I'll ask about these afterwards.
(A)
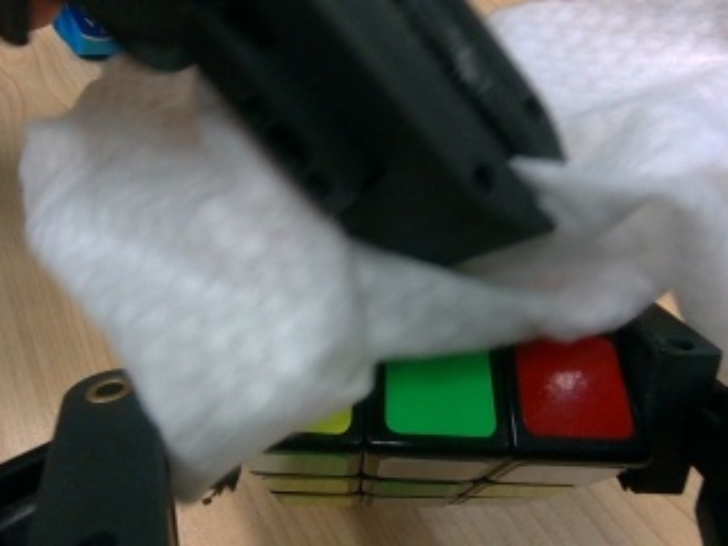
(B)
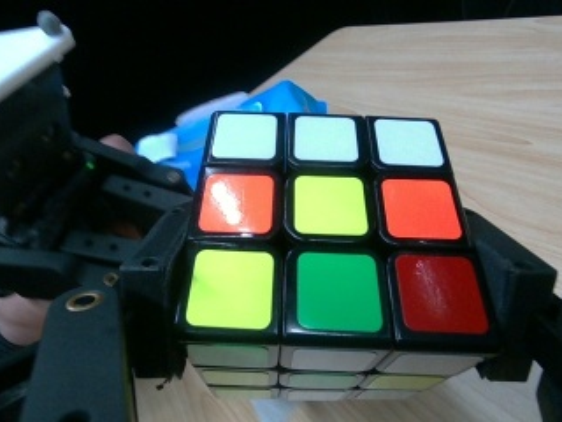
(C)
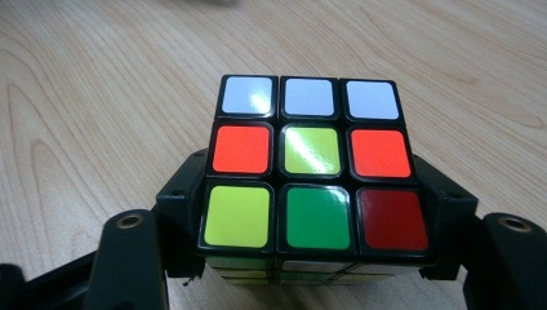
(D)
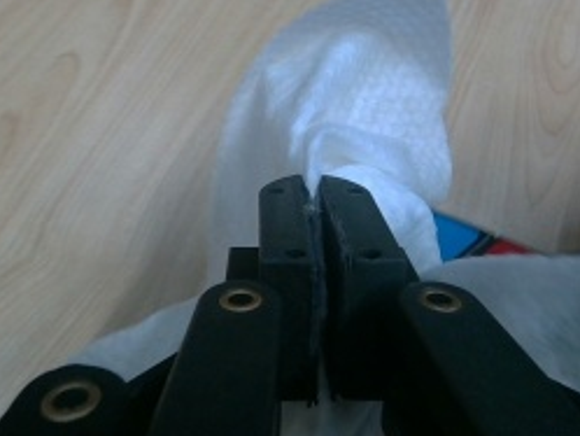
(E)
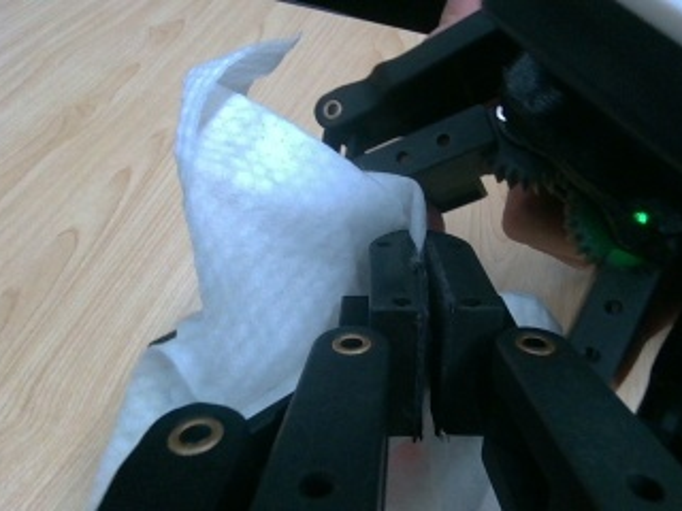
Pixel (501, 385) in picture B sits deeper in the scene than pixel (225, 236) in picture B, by 11.0 centimetres.
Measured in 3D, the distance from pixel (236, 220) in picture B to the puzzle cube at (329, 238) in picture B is 1.7 centimetres.
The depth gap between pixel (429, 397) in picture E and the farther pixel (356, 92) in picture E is 3.0 centimetres.
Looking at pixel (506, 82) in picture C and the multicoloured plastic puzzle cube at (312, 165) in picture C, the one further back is pixel (506, 82) in picture C.
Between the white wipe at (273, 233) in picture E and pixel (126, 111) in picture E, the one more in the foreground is the white wipe at (273, 233) in picture E.
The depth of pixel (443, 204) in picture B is 7.0 centimetres.
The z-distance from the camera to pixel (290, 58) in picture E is 35.2 centimetres.
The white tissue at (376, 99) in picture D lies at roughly 15.4 centimetres from the camera.
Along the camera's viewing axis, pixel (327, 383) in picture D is 8.6 centimetres out.
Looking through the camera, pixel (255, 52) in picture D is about 24.6 centimetres away.
